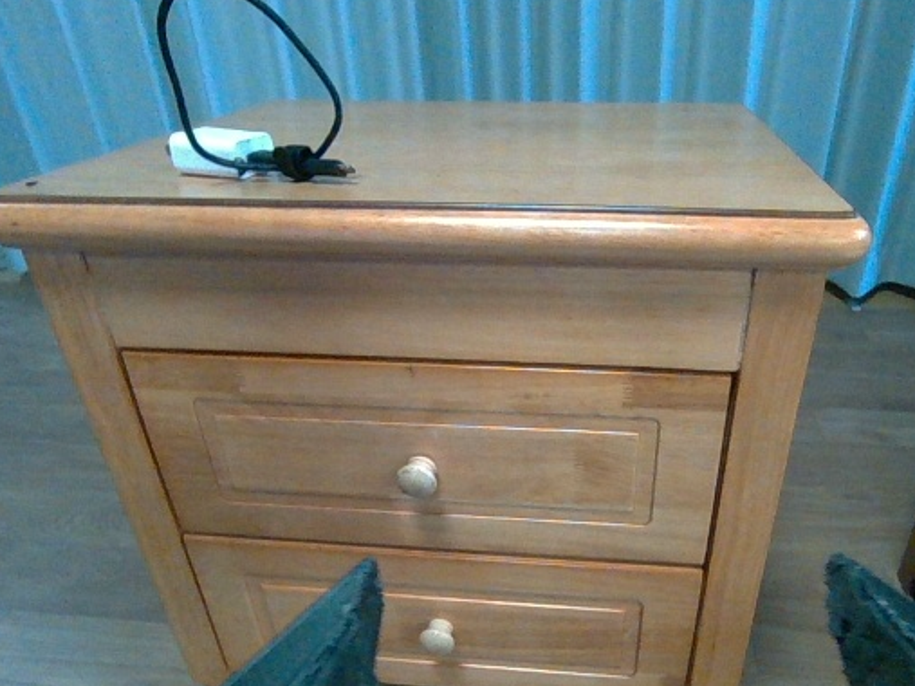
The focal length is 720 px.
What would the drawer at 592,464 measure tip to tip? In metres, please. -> ~0.364 m.
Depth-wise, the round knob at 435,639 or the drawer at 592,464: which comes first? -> The drawer.
